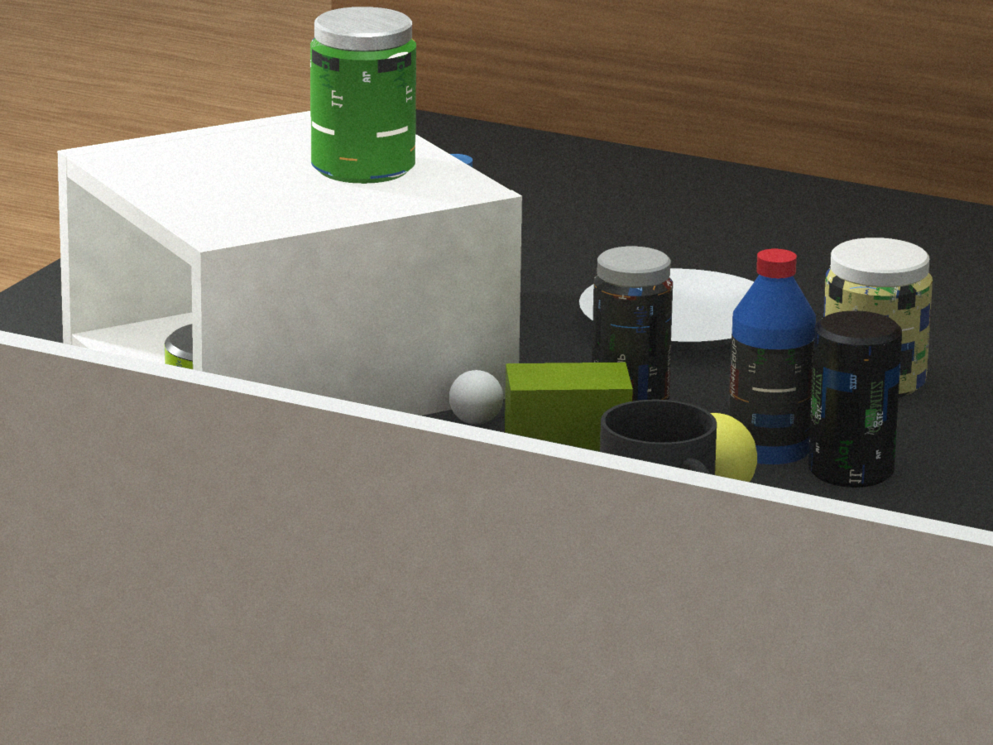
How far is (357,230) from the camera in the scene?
2.99m

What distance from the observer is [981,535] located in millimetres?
2356

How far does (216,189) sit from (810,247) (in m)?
0.64

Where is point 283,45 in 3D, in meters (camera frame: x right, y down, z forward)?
(-0.342, -0.526, 6.241)

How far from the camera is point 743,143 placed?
366.0 cm

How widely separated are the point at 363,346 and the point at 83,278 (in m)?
0.28

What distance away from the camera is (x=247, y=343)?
117.19 inches

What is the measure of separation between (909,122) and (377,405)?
2.457 ft

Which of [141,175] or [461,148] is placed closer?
[141,175]

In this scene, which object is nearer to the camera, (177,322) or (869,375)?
(869,375)

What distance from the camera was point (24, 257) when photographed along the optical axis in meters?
5.31

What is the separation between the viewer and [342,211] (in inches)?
118.89

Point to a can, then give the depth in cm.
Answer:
(855,398), 292.9 cm

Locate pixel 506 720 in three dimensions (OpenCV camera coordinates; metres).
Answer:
(0.007, 0.228, 2.544)

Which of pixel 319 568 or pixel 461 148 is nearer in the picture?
pixel 319 568

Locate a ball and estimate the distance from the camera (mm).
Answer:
(476, 397), 3039 mm

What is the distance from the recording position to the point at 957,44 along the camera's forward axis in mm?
3530

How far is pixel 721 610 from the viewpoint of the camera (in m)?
2.44

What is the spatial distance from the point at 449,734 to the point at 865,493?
0.51 meters
